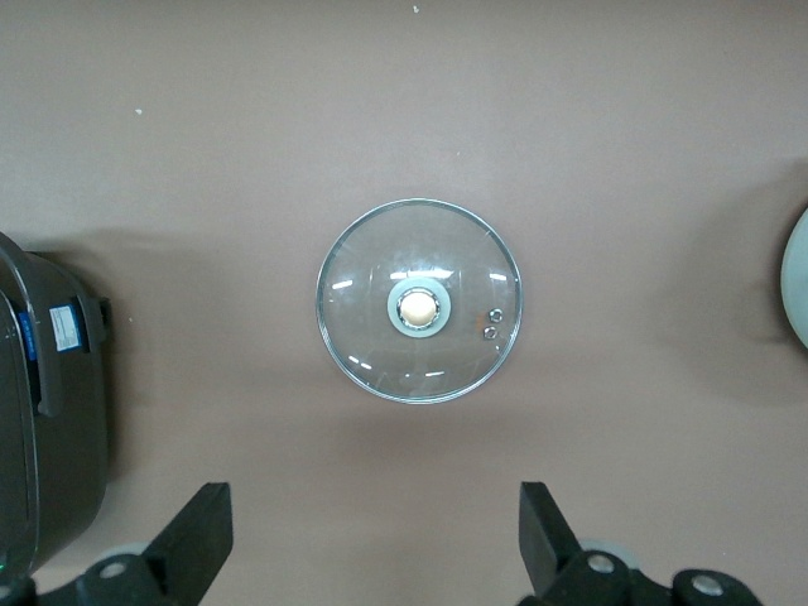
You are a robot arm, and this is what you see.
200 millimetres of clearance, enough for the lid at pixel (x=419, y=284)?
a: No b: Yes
a
